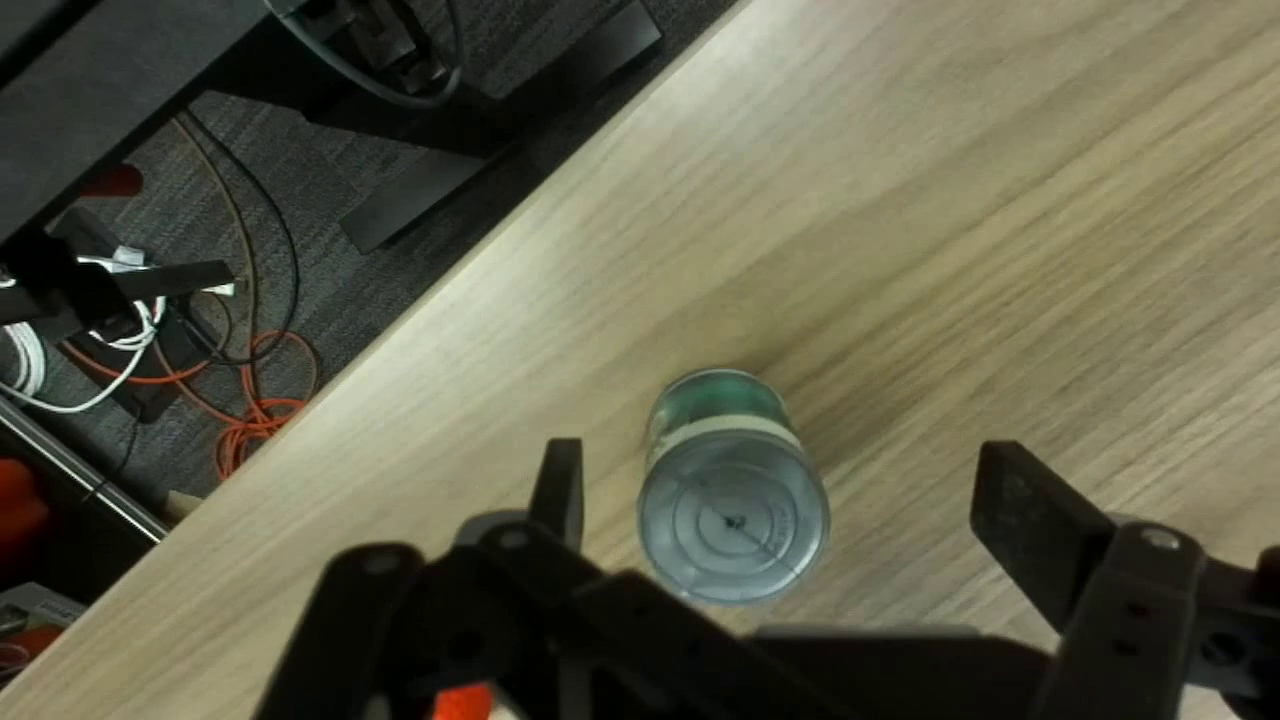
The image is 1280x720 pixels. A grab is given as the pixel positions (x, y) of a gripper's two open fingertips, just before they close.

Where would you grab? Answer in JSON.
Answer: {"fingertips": [[603, 490], [846, 450]]}

